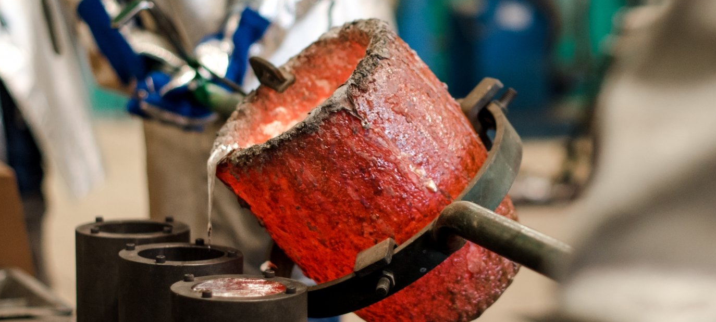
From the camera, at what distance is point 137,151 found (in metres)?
6.76

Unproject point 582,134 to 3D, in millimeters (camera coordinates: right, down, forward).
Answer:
(1316, -157, 5650)

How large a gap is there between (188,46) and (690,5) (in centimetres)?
137

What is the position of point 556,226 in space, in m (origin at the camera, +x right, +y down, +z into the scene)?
(0.93, 0.31, 4.48)

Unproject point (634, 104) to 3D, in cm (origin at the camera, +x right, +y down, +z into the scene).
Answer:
(13, -3, 45)

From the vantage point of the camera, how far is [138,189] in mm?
5407

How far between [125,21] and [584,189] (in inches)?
37.0

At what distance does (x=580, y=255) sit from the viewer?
0.43 meters

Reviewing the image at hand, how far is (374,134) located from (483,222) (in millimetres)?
134

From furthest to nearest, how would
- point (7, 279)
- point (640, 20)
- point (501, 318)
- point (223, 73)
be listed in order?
point (501, 318) > point (7, 279) > point (223, 73) > point (640, 20)

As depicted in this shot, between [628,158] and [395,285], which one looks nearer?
[628,158]

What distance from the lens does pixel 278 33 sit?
151cm

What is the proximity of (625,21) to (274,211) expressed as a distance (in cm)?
355

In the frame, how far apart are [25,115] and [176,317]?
6.33 feet

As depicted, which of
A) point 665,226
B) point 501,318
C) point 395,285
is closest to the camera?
point 665,226

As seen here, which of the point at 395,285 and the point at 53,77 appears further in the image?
the point at 53,77

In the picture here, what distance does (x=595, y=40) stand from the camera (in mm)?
8316

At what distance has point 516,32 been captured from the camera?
7.00 metres

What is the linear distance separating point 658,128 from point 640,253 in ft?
0.19

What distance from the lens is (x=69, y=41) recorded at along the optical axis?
2.52 metres

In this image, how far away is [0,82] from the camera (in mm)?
2612

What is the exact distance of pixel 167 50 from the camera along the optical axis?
4.98ft

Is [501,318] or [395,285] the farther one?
[501,318]
